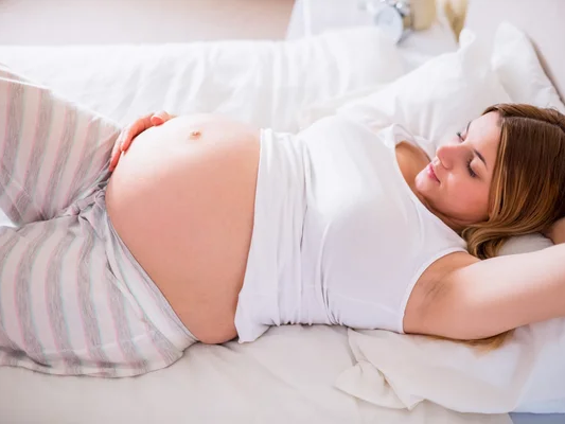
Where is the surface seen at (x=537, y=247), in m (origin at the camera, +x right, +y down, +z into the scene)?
(0.51, 0.07, 1.00)

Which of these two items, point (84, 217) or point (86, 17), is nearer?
point (84, 217)

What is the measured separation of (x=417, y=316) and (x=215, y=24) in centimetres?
202

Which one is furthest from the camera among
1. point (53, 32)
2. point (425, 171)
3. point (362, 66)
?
point (53, 32)

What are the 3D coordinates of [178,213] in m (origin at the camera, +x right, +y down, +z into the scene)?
(-0.20, 0.00, 0.97)

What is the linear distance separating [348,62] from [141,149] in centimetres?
73

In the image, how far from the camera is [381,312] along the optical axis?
3.11 ft

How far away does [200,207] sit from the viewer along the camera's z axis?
0.97m

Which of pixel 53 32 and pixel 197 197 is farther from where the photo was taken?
pixel 53 32

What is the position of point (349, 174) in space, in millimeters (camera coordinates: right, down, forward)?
(134, -75, 1020)

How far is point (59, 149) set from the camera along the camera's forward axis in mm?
1026

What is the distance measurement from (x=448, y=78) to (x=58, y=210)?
0.96 meters

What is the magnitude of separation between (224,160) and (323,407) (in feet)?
1.65

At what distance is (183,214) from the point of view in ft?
3.17

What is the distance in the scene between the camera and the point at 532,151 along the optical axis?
99cm

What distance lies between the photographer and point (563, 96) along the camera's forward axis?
3.87ft

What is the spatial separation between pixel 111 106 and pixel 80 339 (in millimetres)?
675

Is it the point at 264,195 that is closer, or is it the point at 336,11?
the point at 264,195

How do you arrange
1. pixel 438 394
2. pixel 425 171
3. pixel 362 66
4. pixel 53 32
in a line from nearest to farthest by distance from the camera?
1. pixel 438 394
2. pixel 425 171
3. pixel 362 66
4. pixel 53 32

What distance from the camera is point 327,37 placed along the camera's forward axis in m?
1.61

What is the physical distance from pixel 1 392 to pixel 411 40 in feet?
5.03

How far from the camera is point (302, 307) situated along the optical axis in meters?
1.00

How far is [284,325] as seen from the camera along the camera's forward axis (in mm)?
1040
